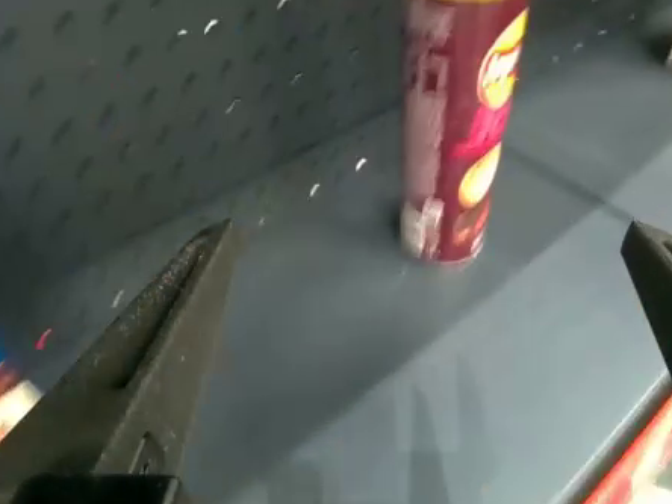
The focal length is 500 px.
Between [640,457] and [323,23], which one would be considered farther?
[323,23]

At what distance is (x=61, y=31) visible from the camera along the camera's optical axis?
256mm

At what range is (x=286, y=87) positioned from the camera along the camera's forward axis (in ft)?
1.145

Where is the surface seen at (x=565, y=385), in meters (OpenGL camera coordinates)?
(0.144, -0.083, -0.293)

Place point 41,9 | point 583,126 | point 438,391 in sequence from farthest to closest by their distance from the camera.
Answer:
point 583,126 → point 438,391 → point 41,9

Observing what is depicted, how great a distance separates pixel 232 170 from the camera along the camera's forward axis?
0.360m

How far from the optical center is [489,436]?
0.898 ft

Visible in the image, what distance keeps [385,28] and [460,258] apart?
18.1 centimetres

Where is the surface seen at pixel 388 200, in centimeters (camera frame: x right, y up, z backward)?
(4.5, 4.3, -41.4)

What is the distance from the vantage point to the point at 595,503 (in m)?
0.246

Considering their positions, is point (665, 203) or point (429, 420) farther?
point (665, 203)

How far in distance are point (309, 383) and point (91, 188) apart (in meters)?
0.173

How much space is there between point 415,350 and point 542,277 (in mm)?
115

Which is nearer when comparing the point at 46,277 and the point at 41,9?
the point at 41,9

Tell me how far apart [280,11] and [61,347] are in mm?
252

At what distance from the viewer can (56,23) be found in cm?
25.3

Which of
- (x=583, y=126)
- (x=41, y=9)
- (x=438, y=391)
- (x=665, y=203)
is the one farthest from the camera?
(x=583, y=126)

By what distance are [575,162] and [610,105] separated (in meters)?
0.114

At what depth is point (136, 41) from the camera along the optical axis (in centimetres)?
27.8

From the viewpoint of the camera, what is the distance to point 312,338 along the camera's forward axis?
328 millimetres

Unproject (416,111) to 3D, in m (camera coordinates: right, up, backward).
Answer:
(0.048, 0.082, -0.288)

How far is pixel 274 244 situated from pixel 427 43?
191mm

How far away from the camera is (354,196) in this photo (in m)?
0.422
